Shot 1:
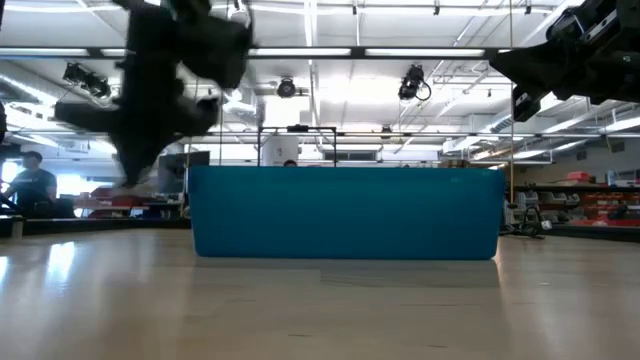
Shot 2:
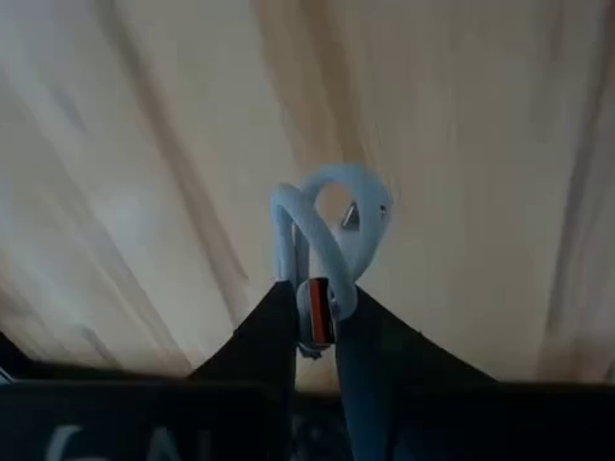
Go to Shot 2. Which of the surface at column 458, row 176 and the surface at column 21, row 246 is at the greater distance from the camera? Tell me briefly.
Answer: That would be the surface at column 21, row 246.
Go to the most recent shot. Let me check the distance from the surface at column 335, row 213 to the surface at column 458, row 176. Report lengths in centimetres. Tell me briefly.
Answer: Approximately 5 centimeters.
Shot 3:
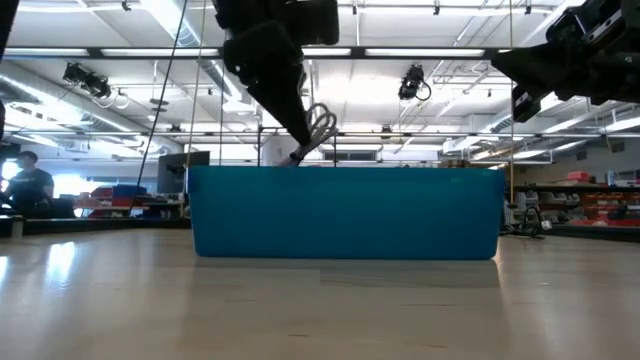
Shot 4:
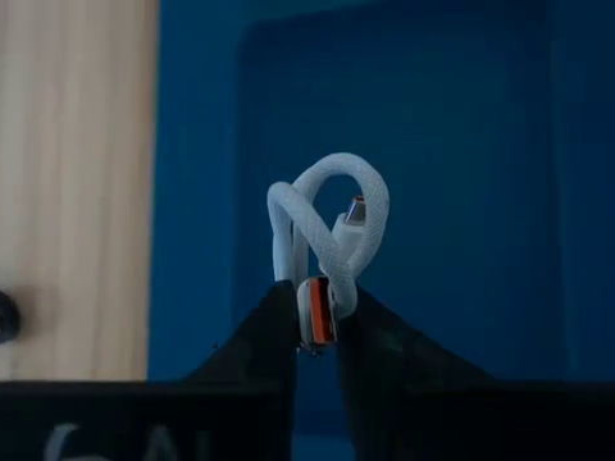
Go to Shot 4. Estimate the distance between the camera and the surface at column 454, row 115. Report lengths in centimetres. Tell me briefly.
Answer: It's about 21 centimeters away.
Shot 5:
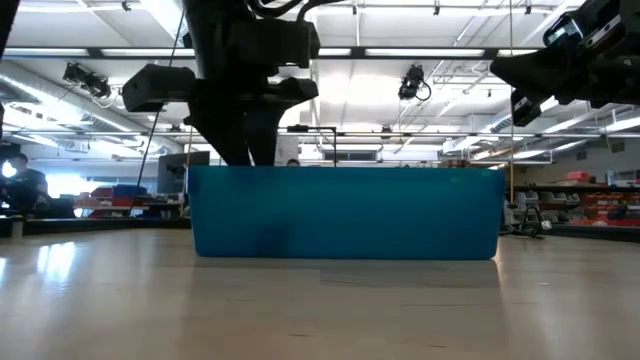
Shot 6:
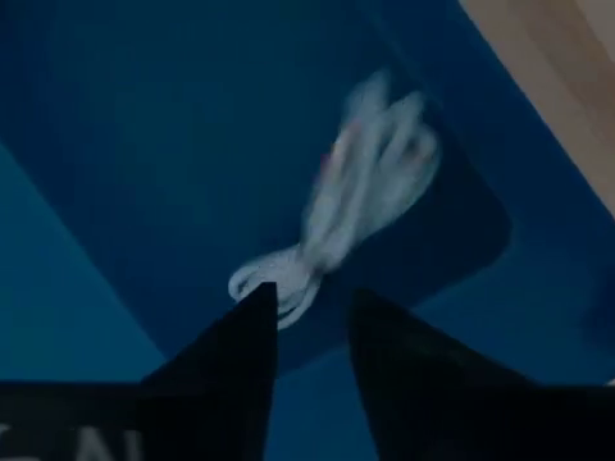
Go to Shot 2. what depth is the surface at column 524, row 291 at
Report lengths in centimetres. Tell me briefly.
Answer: Close to 17 centimeters.
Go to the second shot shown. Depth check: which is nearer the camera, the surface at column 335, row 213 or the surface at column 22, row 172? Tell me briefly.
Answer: The surface at column 335, row 213 is closest.
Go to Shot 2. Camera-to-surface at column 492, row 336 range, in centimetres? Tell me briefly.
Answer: The surface at column 492, row 336 sits about 19 centimeters away.
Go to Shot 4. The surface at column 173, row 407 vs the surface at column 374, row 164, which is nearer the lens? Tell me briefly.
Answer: The closer one is the surface at column 173, row 407.
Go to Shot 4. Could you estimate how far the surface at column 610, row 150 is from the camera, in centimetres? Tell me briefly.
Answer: The surface at column 610, row 150 sits about 19 centimeters away.
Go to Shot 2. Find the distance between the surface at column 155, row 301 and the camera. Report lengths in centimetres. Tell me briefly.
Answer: Close to 24 centimeters.
